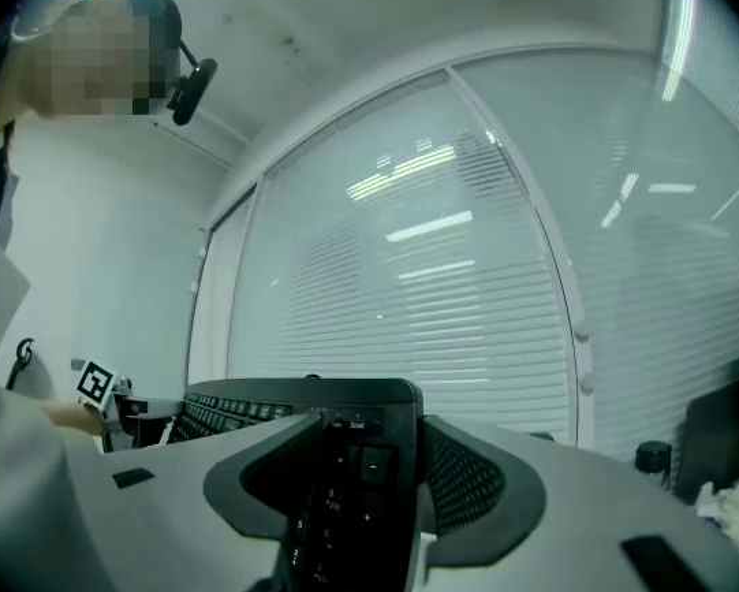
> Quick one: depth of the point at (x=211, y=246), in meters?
1.591 meters.
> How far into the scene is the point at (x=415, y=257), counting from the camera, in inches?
19.4 inches.
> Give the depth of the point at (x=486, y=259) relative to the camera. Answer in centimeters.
40.4 centimeters.
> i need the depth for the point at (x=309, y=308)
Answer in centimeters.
64.1 centimeters.
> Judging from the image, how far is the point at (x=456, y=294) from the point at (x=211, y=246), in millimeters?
2035 millimeters.
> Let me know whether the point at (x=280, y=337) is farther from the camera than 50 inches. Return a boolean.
False
